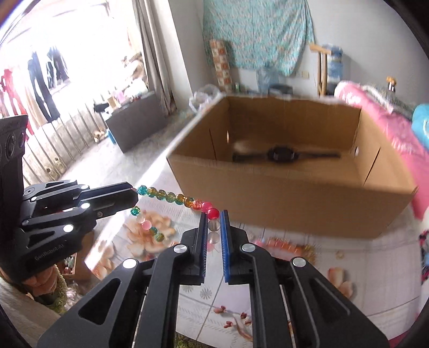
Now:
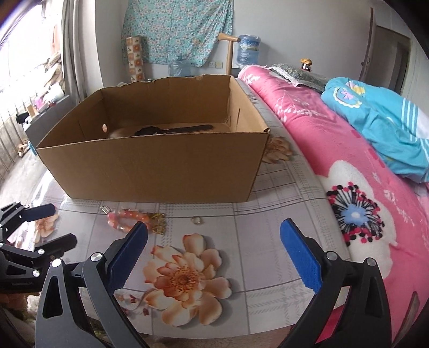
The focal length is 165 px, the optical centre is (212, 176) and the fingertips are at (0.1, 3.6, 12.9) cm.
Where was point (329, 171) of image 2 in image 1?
[424, 215]
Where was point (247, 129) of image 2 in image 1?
[392, 176]
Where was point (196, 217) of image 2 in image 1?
[339, 252]
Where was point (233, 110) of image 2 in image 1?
[365, 143]
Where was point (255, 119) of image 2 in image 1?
[403, 169]
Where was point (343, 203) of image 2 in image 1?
out of view
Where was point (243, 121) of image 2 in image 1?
[385, 164]
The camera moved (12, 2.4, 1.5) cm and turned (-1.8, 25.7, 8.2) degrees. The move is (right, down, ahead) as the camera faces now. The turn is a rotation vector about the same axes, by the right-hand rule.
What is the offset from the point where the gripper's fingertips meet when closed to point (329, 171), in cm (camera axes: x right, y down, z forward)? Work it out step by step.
In image 1: (424, 215)
Lens distortion: too large to triangulate
Estimated depth ≈ 24.1 cm
Right of the camera ≈ 21.0 cm
Down from the camera ≈ -1.0 cm
Offset = (right, down, depth) - fingertips = (21.0, -1.0, 24.1) - (0.1, 3.6, 12.9) = (20.9, -4.6, 11.2) cm
Between the fingers? no
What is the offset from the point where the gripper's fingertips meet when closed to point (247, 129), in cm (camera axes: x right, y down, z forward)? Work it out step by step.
In image 1: (392, 176)
Lens distortion: too large to triangulate
Estimated depth ≈ 19.7 cm
Right of the camera ≈ 4.4 cm
Down from the camera ≈ -5.9 cm
Offset = (right, down, depth) - fingertips = (4.4, -5.9, 19.7) - (0.1, 3.6, 12.9) = (4.3, -9.5, 6.8) cm
Between the fingers? no
